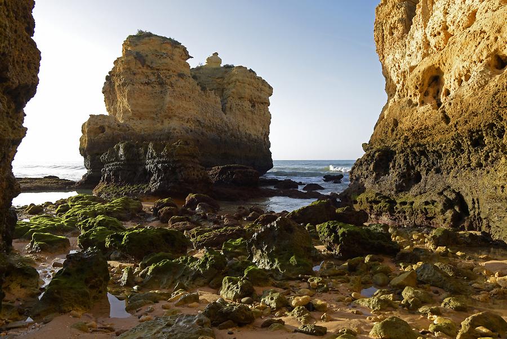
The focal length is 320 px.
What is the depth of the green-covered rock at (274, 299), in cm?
411.7
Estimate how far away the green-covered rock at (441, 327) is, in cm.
331.3
